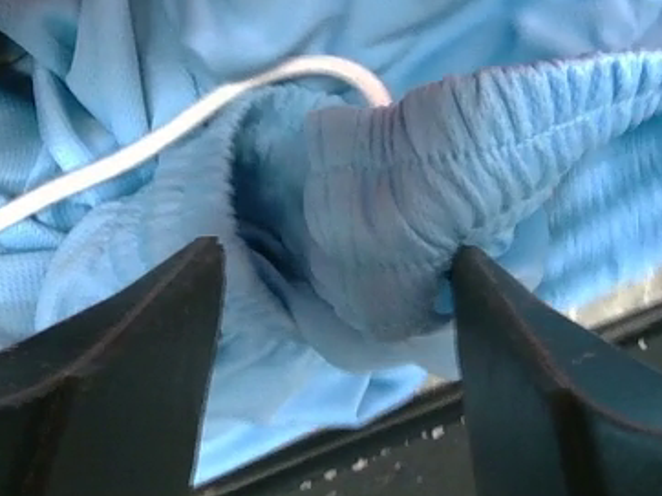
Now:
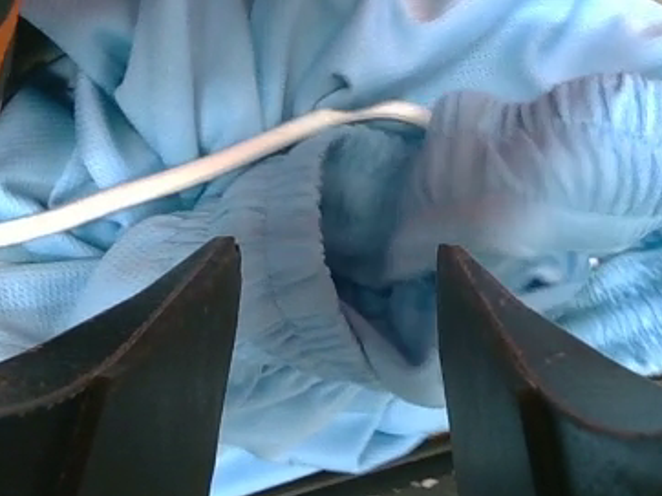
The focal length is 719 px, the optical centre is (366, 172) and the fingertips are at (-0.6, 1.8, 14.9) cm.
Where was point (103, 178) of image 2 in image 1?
[67, 164]
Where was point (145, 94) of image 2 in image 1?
[94, 75]
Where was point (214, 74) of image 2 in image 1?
[155, 48]
